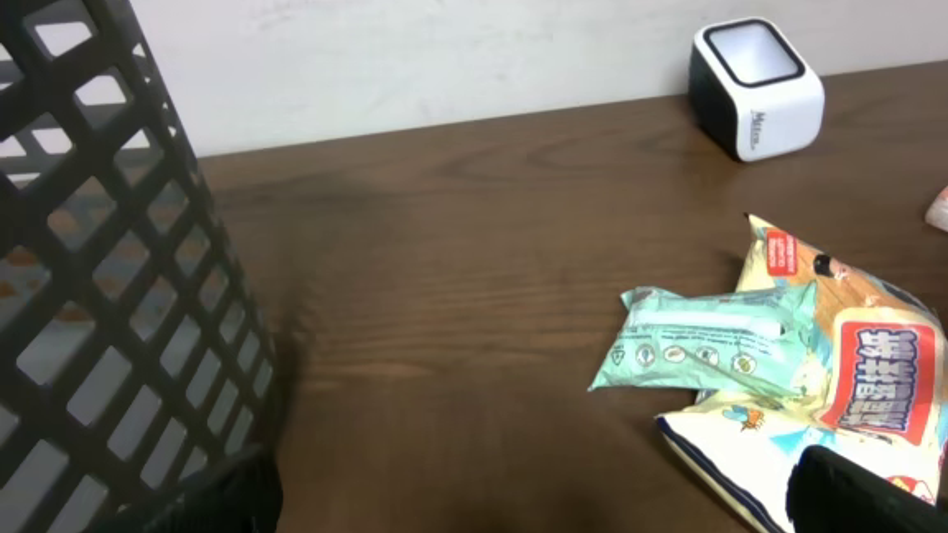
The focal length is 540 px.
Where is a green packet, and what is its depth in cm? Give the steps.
Location: (726, 342)
Endpoints: (620, 331), (811, 340)
Apparent size = √((811 - 620)² + (340 - 331)²) = 191 px
Real size ≈ 10.0 cm
Depth = focal length × real size / apparent size = 540 × 10.0 / 191 = 28.3 cm
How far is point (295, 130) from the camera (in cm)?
59.1
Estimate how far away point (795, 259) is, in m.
0.30
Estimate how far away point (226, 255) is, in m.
0.25
